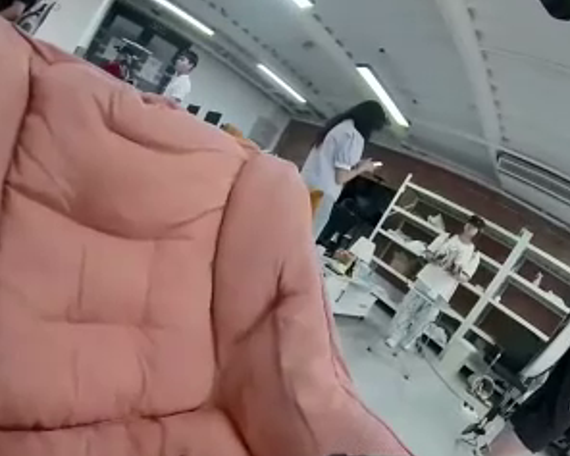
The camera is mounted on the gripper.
### Of point <366, 214> and point <126, 220>, which is a longer way from the camera?
point <366, 214>

### Which of point <374, 449> or point <247, 212> is the shorter distance from the camera?
point <374, 449>

### Which is further into the scene, point <255, 370> or point <409, 324>?
point <409, 324>

### Any idea how far point <374, 449> is from point <393, 279>? [cm]
415.1 cm

### Point <126, 220> and point <366, 214>: distance? [cm]
451.5 cm

